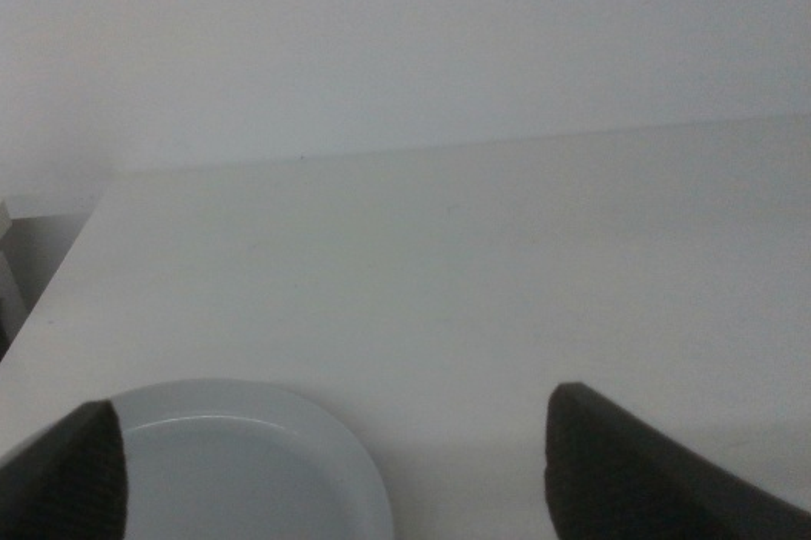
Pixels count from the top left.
### How far ahead along the tool axis is the grey bowl at column 243, row 471 from the TCP (centimeters)? Format: JSON
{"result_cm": 15.8}

### How far does the grey bowl at column 243, row 471 sit to either side of the jaws (centimeters)? Format: JSON Count right as positive.
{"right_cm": -3.9}

